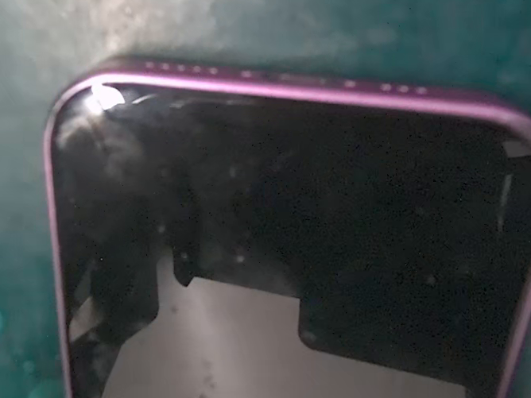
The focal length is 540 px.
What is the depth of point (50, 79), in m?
0.084
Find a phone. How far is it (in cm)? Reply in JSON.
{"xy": [304, 233], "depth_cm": 8.3}
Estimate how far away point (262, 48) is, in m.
0.076
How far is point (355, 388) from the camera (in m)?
0.093
